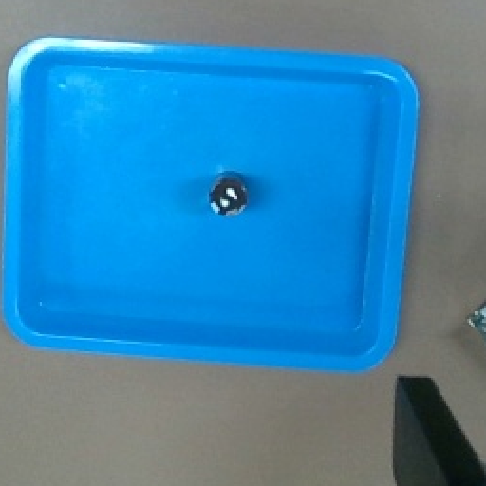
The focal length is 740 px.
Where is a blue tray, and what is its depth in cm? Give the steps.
Location: (124, 262)
Opposite edges: (7, 192), (407, 217)
Size in pixels = sqrt((407 - 7)^2 + (217 - 192)^2) = 401 px
Real size ≈ 33.0 cm
Depth = focal length * real size / size in pixels = 740 * 33.0 / 401 = 60.9 cm
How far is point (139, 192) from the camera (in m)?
0.633
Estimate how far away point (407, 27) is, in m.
0.617
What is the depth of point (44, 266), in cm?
64.0
